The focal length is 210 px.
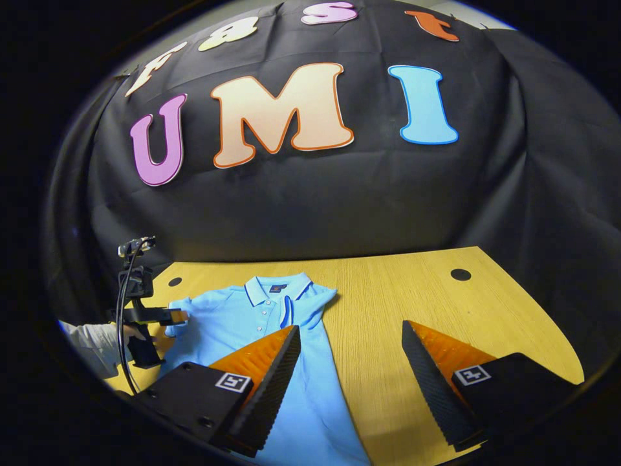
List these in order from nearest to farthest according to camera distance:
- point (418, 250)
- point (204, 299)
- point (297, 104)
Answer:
point (297, 104) < point (204, 299) < point (418, 250)

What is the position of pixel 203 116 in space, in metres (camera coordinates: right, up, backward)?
(-0.315, 0.354, -0.423)

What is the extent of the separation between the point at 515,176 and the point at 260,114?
81.6cm

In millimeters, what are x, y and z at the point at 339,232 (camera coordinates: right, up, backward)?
(79, 1, -552)

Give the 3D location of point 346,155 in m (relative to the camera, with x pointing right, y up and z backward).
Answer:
(0.080, 0.212, -0.462)

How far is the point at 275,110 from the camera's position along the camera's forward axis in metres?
0.427

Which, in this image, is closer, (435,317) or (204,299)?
(435,317)

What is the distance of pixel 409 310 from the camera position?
33.9cm

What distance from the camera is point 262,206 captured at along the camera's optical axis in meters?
0.542

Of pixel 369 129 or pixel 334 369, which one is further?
pixel 369 129

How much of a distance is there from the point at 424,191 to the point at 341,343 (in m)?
0.452

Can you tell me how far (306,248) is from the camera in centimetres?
58.7

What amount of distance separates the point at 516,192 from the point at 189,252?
1.168 m

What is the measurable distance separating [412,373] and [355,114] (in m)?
0.611

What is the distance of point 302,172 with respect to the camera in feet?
1.610

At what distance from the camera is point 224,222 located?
577 mm

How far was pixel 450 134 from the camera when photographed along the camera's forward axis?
0.393 m

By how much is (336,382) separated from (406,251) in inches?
17.93

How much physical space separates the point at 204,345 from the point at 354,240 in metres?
0.476

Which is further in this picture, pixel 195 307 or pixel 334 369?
pixel 195 307

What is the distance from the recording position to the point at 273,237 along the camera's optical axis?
0.583 m

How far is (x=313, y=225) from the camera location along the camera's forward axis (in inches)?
21.72

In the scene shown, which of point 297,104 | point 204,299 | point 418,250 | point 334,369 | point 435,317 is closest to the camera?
point 334,369
